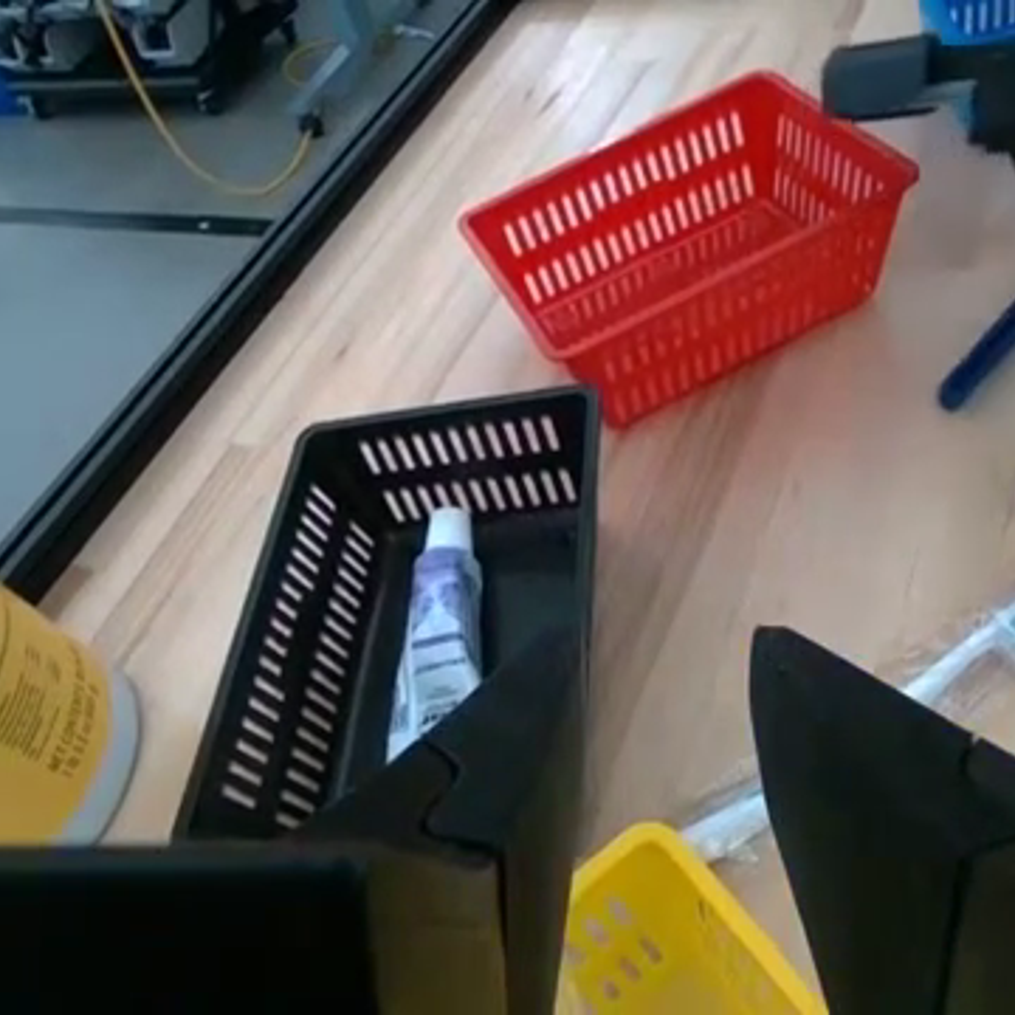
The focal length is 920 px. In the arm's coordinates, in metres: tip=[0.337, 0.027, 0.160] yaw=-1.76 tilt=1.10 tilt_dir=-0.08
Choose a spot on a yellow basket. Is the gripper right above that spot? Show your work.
Yellow basket: pixel (672, 954)
Spot straight below the gripper: (755, 953)
Offset right in the picture ≈ -0.021 m
Offset up in the picture ≈ 0.011 m
Picture right, in the arm's axes = (cos(yaw), sin(yaw)) = (cos(-1.76), sin(-1.76)) = (-0.188, -0.982)
Picture up, in the arm's axes = (-sin(yaw), cos(yaw)) = (0.982, -0.188)
Move = offset right * picture right + offset up * picture up = -0.021 * (-0.188, -0.982) + 0.011 * (0.982, -0.188) = (0.015, 0.019) m
Goal = tip + move = (0.337, 0.027) + (0.015, 0.019) = (0.352, 0.046) m
Length of the move = sqrt(0.015^2 + 0.019^2) = 0.024 m
Lined up (within 0.02 m)? 0.024 >= 0.02, so no
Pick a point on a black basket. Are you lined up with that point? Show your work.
Black basket: pixel (497, 455)
Spot straight below the gripper: (755, 953)
Offset right in the picture ≈ -0.071 m
Offset up in the picture ≈ 0.178 m
Picture right, in the arm's axes = (cos(yaw), sin(yaw)) = (cos(-1.76), sin(-1.76)) = (-0.188, -0.982)
Picture up, in the arm's axes = (-sin(yaw), cos(yaw)) = (0.982, -0.188)
Move = offset right * picture right + offset up * picture up = -0.071 * (-0.188, -0.982) + 0.178 * (0.982, -0.188) = (0.188, 0.036) m
Goal = tip + move = (0.337, 0.027) + (0.188, 0.036) = (0.525, 0.063) m
Length of the move = sqrt(0.188^2 + 0.036^2) = 0.191 m
Lined up (within 0.02 m)? 0.191 >= 0.02, so no
